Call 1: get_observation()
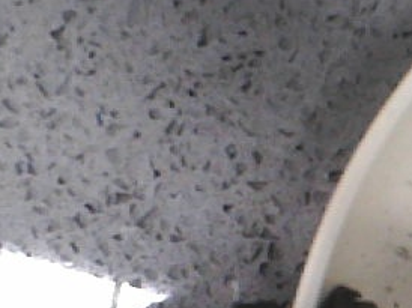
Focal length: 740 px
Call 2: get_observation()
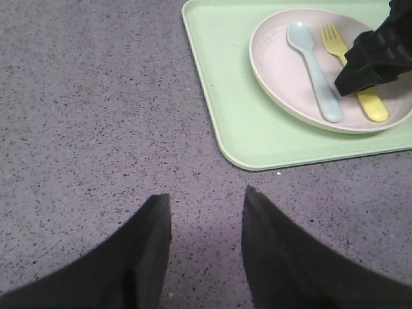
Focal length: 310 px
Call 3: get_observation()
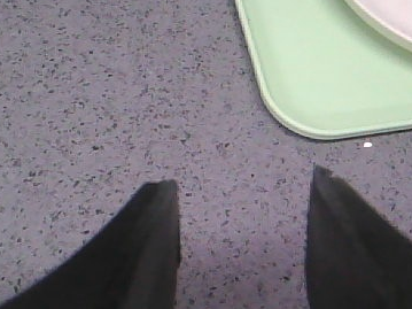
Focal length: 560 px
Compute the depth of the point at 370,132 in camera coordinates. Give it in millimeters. Approximately 296 mm.
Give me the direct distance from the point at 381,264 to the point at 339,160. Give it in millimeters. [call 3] 224 mm or so.
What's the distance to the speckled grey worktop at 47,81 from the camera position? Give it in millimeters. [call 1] Depth: 141 mm.
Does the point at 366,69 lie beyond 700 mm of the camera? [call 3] no
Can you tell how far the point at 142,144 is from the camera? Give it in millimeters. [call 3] Its depth is about 296 mm.
